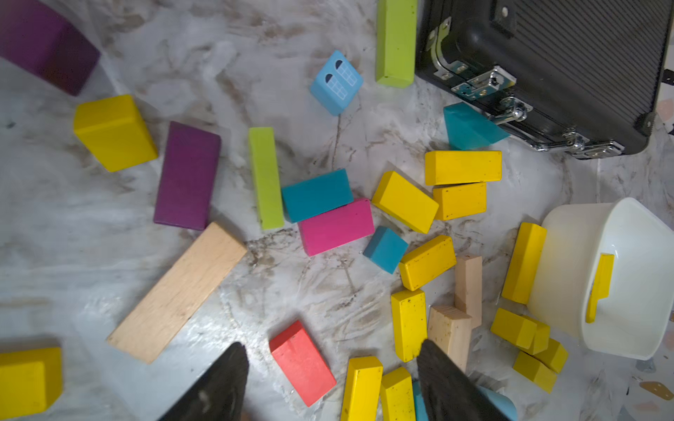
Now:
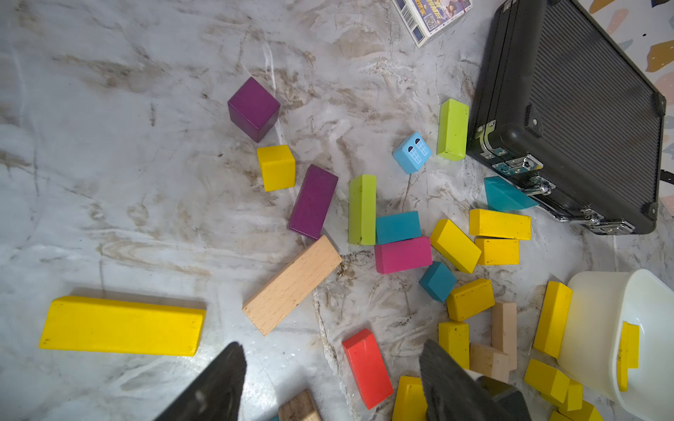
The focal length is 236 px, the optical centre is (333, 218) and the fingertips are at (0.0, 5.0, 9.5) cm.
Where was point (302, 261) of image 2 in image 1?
[184, 263]
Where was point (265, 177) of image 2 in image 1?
[95, 151]
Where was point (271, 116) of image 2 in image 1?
[62, 50]
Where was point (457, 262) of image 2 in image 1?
[408, 223]
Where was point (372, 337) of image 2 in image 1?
[305, 330]
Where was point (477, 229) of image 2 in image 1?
[433, 178]
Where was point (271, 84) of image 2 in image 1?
out of view
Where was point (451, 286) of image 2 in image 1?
[402, 251]
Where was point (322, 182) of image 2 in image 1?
[194, 147]
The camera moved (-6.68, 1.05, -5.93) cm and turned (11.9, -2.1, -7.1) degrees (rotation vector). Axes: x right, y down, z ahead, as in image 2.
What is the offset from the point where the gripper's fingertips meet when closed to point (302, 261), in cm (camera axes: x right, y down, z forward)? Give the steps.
Same point in image 1: (184, 263)
Lens distortion: small
Without the rotation = (184, 263) rotated by (-11.9, 2.1, 7.1) degrees = (181, 295)
Shift in x = 181 - 302 = -121 px
Pixels from centre = 181 - 333 = -152 px
Depth = (focal length × move right - pixels from centre × move ahead) / shift = (236 × (-6.68) - (-152) × (-5.93)) / (-121) = (-1576.48 - 901.36) / (-121) = -2477.84 / (-121) = 20.5 cm
Right of the camera ≈ -2.7 cm
Down from the camera ≈ 3.4 cm
Offset = (right, down, depth) - fingertips = (-2.7, 3.4, 20.5) - (0.0, 5.0, 9.5) = (-2.7, -1.6, 11.0) cm
Between the fingers? no
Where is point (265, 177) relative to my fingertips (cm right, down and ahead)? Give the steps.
Same point in image 1: (95, 151)
Lens distortion: small
Without the rotation = (95, 151) rotated by (-11.9, 2.1, 7.1) degrees = (128, 177)
Shift in x = 128 - 265 = -137 px
Pixels from centre = 128 - 333 = -205 px
Depth = (focal length × move right - pixels from centre × move ahead) / shift = (236 × (-6.68) - (-205) × (-5.93)) / (-137) = (-1576.48 - 1215.65) / (-137) = -2792.13 / (-137) = 20.4 cm
Right of the camera ≈ -5.8 cm
Down from the camera ≈ -3.3 cm
Offset = (right, down, depth) - fingertips = (-5.8, -3.3, 20.4) - (0.0, 5.0, 9.5) = (-5.8, -8.3, 10.9) cm
Between the fingers? no
